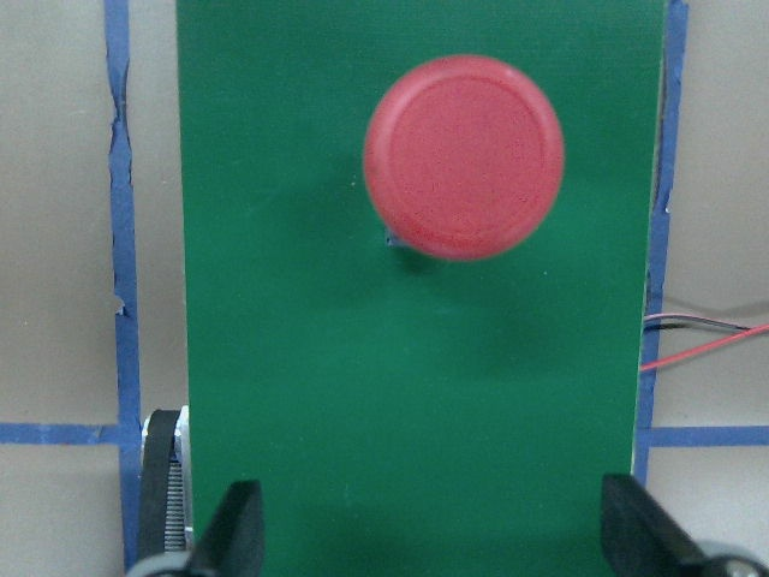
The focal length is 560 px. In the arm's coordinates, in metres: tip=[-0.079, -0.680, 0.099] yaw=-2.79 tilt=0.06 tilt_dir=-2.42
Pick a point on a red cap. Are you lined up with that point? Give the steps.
Red cap: pixel (463, 155)
Going straight down, the gripper lands at: (418, 453)
Error right in the picture ≈ 0.006 m
Error up in the picture ≈ 0.090 m
Picture right, in the arm's axes = (cos(yaw), sin(yaw)) = (cos(-2.79), sin(-2.79)) = (-0.939, -0.344)
Picture up, in the arm's axes = (-sin(yaw), cos(yaw)) = (0.344, -0.939)
Move = error right * picture right + error up * picture up = 0.006 * (-0.939, -0.344) + 0.090 * (0.344, -0.939) = (0.025, -0.087) m
Goal = tip + move = (-0.079, -0.680) + (0.025, -0.087) = (-0.054, -0.767) m
Length of the move = sqrt(0.025^2 + (-0.087)^2) = 0.091 m
Lined up (within 0.02 m)? 0.091 >= 0.02, so no
